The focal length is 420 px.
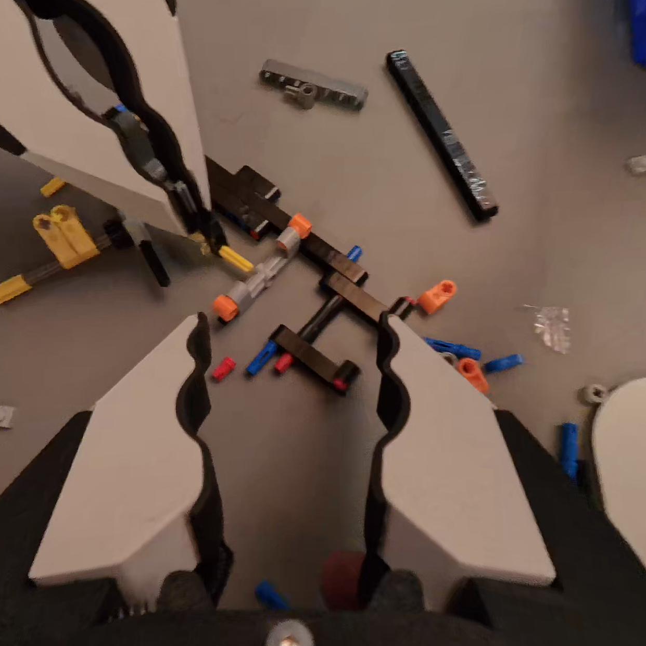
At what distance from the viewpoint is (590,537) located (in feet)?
0.218

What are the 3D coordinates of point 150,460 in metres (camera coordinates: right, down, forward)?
(-0.032, 0.026, 0.074)

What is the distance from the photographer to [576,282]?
0.195m

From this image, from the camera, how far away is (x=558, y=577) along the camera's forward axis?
0.060 meters

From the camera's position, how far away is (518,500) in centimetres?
7.2

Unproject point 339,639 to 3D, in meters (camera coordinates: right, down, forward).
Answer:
(0.002, 0.038, 0.047)

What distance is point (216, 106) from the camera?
219 mm

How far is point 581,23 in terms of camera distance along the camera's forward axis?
0.251m

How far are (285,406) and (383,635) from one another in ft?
0.396

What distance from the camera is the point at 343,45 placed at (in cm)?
23.8

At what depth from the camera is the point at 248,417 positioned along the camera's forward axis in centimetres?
16.4

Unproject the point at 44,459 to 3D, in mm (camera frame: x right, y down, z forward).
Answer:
(-52, 26, 73)

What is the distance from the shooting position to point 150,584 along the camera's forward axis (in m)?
0.061
